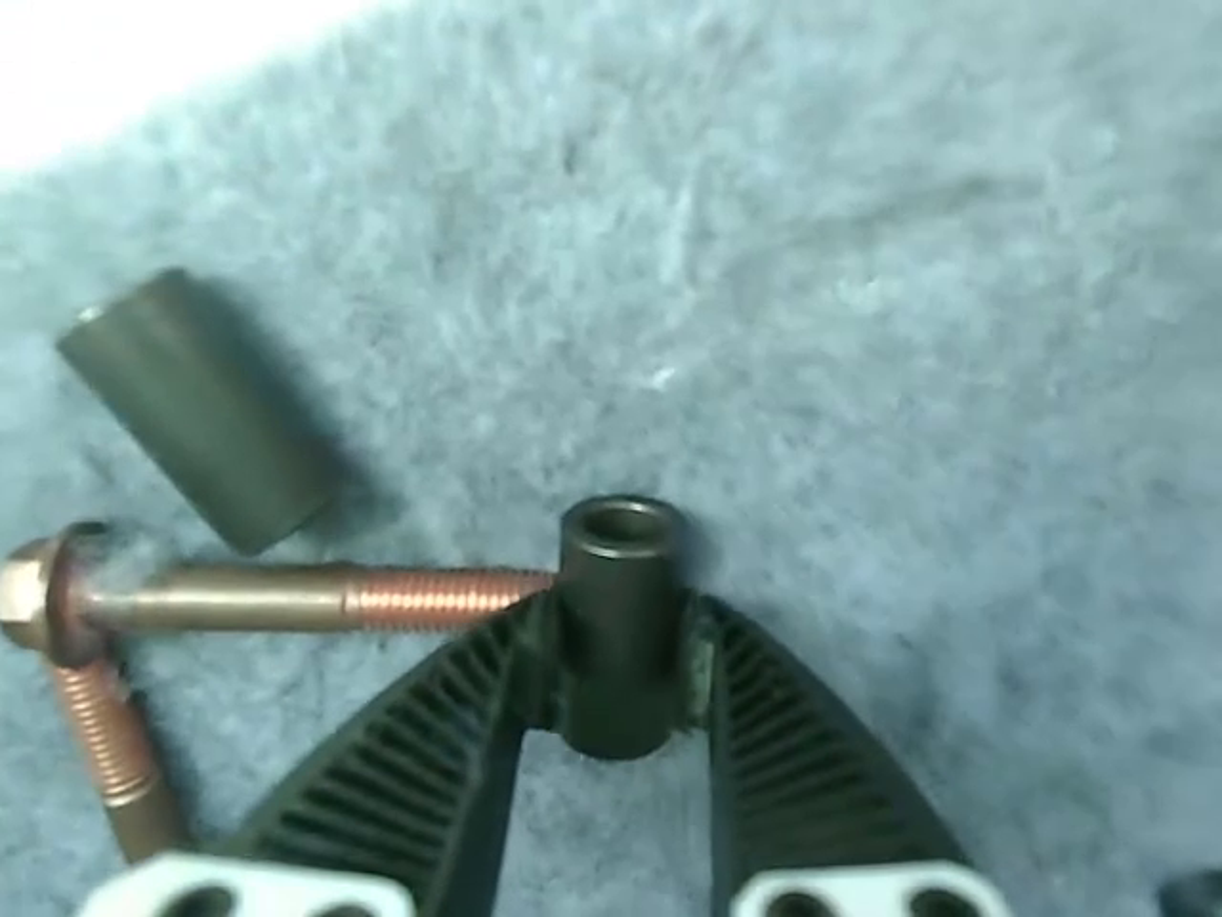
The short black cylindrical sleeve at (621, 574) measures 17 millimeters across.
Physically, the short black cylindrical sleeve at (621, 574) is about 38 millimeters in length.
The picture puts the long copper-coloured bolt at (287, 598) at a depth of 115 millimeters.
The short black cylindrical sleeve at (621, 574) is at a depth of 107 millimeters.
